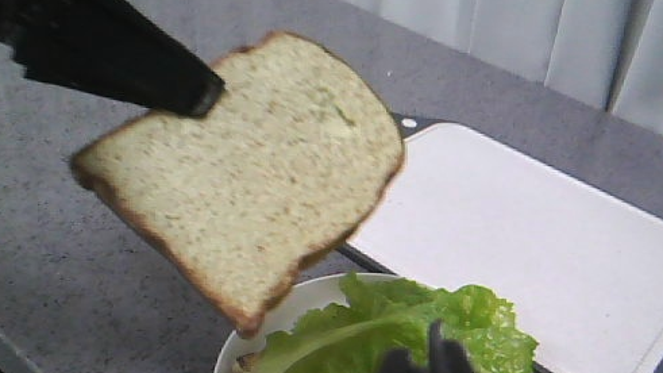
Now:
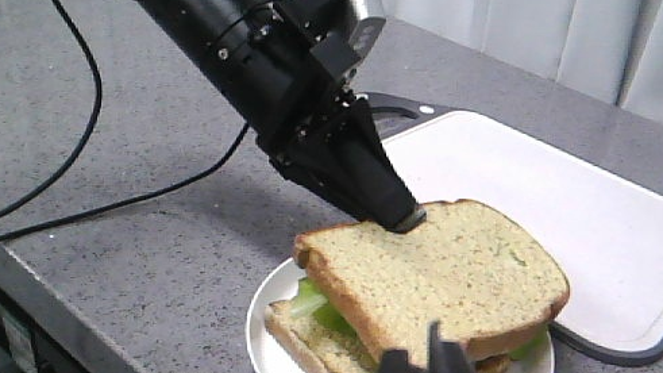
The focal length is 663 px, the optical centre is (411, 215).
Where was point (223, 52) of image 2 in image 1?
moved
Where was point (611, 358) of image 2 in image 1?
out of view
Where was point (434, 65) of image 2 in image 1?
[418, 70]
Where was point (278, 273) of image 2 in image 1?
hidden
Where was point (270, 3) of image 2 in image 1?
moved
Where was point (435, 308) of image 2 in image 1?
hidden
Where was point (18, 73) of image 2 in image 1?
out of view
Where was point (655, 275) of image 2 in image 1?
[643, 305]
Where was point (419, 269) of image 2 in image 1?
moved
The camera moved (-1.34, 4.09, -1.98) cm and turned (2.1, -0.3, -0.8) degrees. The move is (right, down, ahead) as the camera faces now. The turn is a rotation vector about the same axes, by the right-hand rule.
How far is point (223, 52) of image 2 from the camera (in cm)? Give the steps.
Match in image 1: it moved, so can't triangulate
Depth ≈ 36.7 cm
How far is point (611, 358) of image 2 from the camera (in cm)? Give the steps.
Match in image 1: out of view, so can't triangulate
Depth ≈ 42.7 cm
